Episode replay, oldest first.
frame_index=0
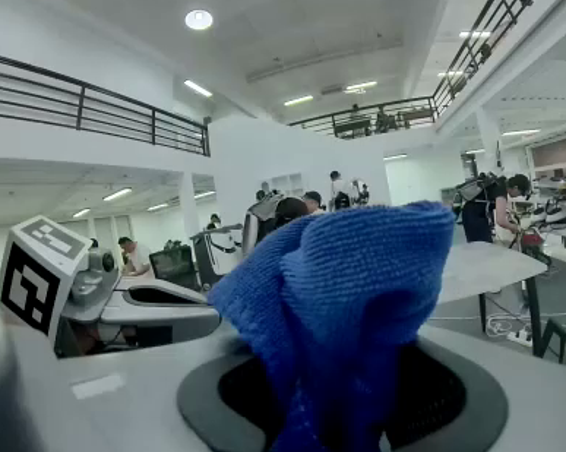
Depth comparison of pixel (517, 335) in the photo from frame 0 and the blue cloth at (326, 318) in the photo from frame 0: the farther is pixel (517, 335) in the photo from frame 0.
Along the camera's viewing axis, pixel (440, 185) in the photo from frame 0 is 16 ft out.
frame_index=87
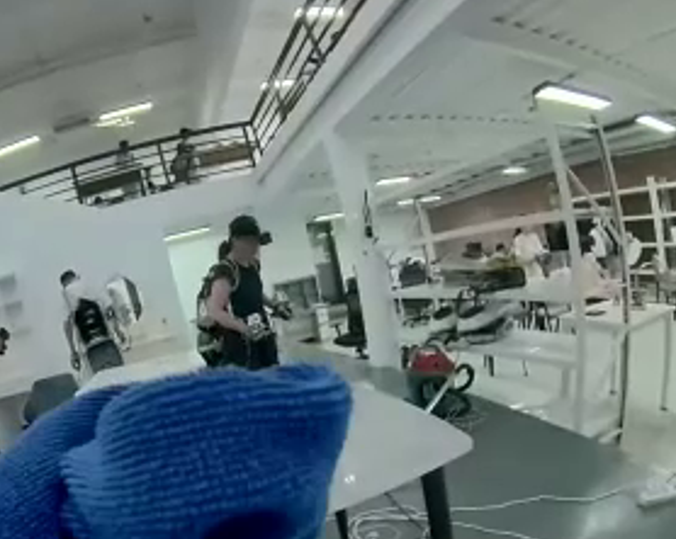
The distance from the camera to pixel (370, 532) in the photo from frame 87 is 4 ft.
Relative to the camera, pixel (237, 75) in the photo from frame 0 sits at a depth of 20 ft.
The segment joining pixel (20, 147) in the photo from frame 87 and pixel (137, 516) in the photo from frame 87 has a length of 23 ft.
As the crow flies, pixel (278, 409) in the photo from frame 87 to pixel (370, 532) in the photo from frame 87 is 5 ft.
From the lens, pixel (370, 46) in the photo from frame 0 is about 16 ft away.
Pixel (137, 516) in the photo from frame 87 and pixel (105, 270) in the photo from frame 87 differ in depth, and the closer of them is pixel (137, 516) in the photo from frame 87.
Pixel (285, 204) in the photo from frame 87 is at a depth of 21 ft.
